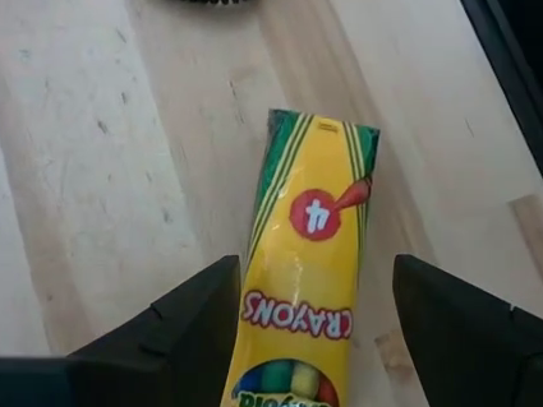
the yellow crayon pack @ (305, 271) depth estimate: 4 inches
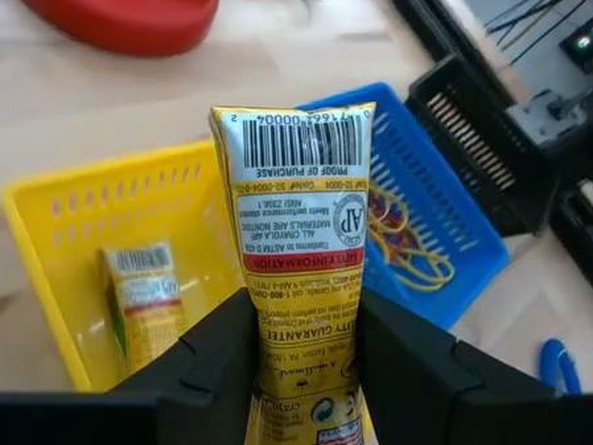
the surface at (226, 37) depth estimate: 13 inches
